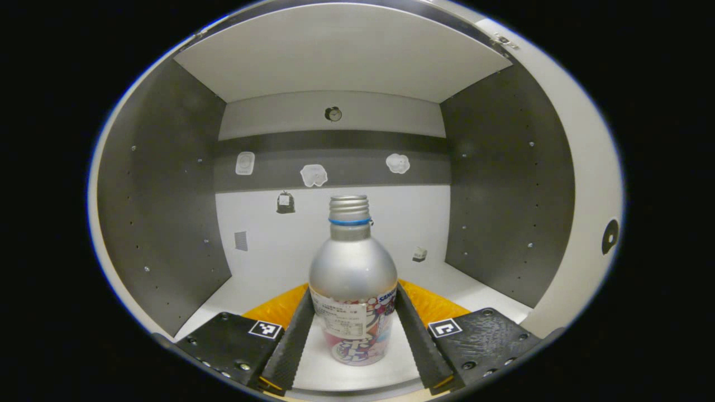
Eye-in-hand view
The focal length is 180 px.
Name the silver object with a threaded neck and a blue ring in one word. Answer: Bottle
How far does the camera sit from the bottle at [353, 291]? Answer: 4in
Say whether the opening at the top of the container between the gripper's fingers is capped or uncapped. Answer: It is uncapped, with its screw threads exposed.
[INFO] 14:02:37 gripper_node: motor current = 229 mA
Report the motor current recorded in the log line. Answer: The recorded motor current is 229 mA.
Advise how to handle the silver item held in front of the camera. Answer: Keep it upright and grip it gently around the body, since it has no cap and anything inside could spill.
